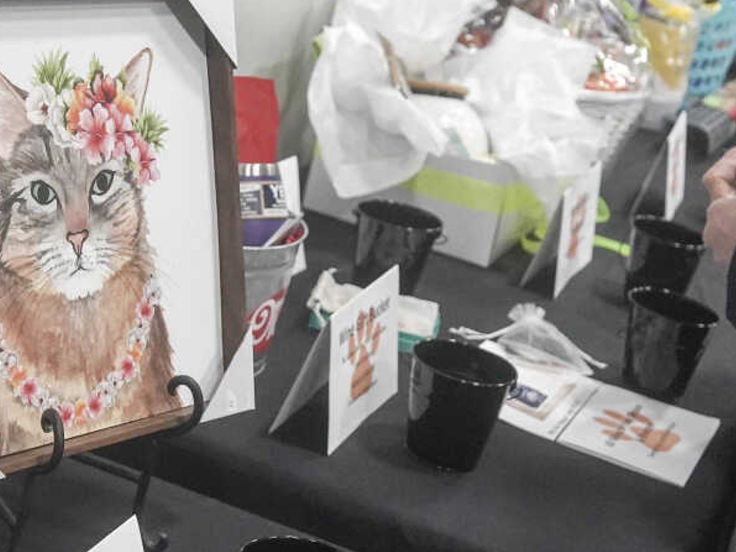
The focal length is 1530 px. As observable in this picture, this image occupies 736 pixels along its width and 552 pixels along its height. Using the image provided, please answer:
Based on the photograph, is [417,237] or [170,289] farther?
[417,237]

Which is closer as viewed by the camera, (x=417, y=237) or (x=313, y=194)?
(x=417, y=237)

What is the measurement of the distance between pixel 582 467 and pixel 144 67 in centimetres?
59

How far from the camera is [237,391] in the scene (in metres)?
1.19

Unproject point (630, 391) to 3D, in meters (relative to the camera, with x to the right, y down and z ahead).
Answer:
(0.28, 0.12, 1.62)

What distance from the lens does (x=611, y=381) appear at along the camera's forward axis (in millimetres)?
1644

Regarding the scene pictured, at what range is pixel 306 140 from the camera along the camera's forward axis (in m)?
2.06

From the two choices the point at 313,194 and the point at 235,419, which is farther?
the point at 313,194

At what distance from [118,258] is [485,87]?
1002mm

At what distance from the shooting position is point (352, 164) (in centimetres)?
186

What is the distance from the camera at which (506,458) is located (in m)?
1.43

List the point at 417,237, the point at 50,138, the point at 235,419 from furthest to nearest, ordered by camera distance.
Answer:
1. the point at 417,237
2. the point at 235,419
3. the point at 50,138

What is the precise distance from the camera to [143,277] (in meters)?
1.12

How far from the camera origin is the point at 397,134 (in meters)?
1.86

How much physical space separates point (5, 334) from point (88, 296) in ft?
0.27

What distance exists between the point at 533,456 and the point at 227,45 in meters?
0.51

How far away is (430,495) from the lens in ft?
4.33

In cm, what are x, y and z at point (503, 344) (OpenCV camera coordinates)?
(15, 7, 168)

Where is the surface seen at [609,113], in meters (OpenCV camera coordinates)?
(0.34, -0.23, 2.19)

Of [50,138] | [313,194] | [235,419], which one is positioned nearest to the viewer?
[50,138]

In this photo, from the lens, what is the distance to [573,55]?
2.06m

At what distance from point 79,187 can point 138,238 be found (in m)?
0.07

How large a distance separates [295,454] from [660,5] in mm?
1739
